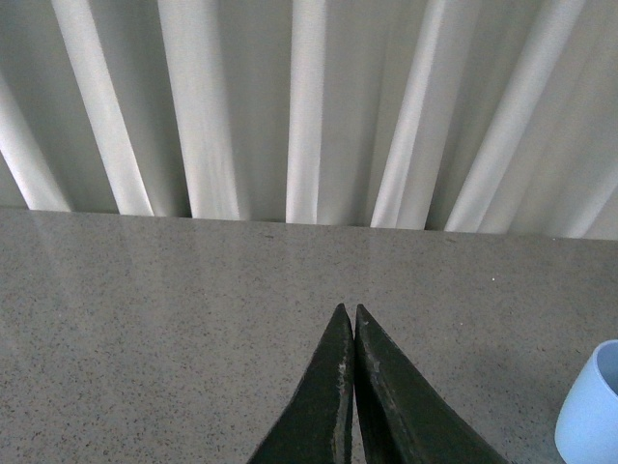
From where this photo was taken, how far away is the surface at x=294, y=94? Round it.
49 cm
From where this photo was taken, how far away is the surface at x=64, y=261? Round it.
52 cm
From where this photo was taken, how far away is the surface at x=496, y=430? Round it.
34 cm
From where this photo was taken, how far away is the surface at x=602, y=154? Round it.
55 cm
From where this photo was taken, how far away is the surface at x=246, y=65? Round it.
50 cm
